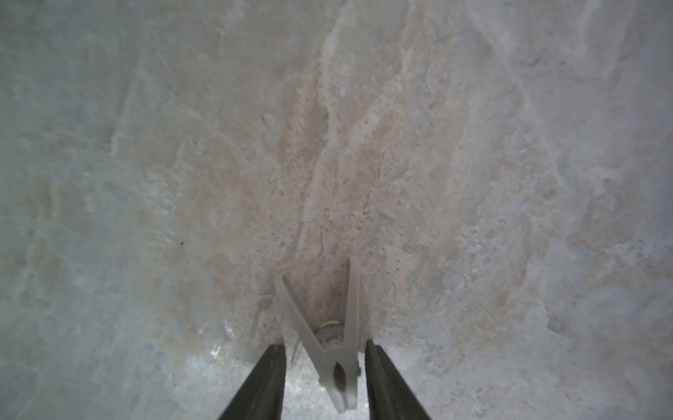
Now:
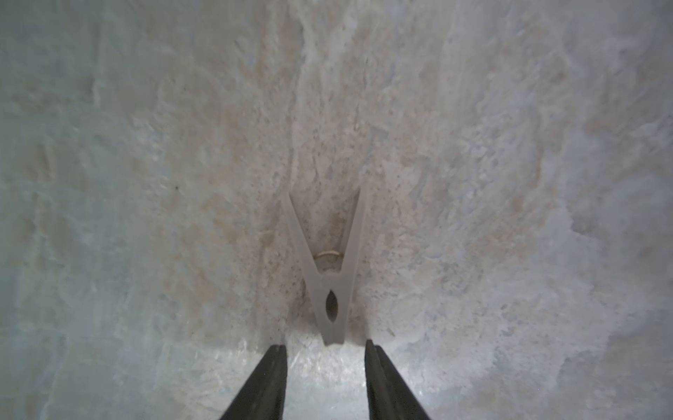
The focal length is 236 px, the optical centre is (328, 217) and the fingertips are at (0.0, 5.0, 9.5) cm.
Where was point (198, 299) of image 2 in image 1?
[186, 352]
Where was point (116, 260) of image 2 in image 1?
[106, 305]
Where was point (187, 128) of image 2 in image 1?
[202, 189]
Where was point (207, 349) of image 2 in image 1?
[187, 403]
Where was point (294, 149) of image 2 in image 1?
[304, 223]
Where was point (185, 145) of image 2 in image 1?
[197, 205]
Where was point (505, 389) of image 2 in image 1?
out of view
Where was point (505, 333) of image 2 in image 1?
[478, 414]
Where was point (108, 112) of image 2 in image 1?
[124, 162]
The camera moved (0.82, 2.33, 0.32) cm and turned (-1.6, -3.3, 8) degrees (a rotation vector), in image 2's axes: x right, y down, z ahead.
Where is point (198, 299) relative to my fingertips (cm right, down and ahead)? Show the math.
Match in image 1: (186, 352)
Lens distortion: small
Without the rotation = (186, 352) rotated by (1.6, 3.3, -8) degrees = (224, 356)
Shift in y = 356 − 299 = 57 px
Pixels from centre = 356 − 217 = 139 px
Depth = (focal length × move down − pixels from centre × move ahead) / shift = (236 × 2.33 − 139 × 0.32) / 57 = (549.88 − 44.48) / 57 = 505.4 / 57 = 8.9 cm
Right of the camera ≈ -4.9 cm
Down from the camera ≈ 2.9 cm
From the fingertips = (right, down, depth) − fingertips = (-4.9, 2.9, 8.9) − (0.0, 5.0, 9.5) = (-4.9, -2.1, -0.6) cm
If I closed now, would that point be between the fingertips? no
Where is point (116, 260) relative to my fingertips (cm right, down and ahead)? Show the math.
Match in image 1: (106, 305)
Lens distortion: small
Without the rotation = (106, 305) rotated by (1.6, 3.3, -8) degrees = (145, 321)
Shift in y = 321 − 260 = 61 px
Pixels from centre = 321 − 217 = 104 px
Depth = (focal length × move down − pixels from centre × move ahead) / shift = (236 × 2.33 − 104 × 0.32) / 61 = (549.88 − 33.28) / 61 = 516.6 / 61 = 8.5 cm
Right of the camera ≈ -7.7 cm
Down from the camera ≈ 1.4 cm
From the fingertips = (right, down, depth) − fingertips = (-7.7, 1.4, 8.5) − (0.0, 5.0, 9.5) = (-7.7, -3.6, -1.0) cm
If I closed now, would that point be between the fingertips? no
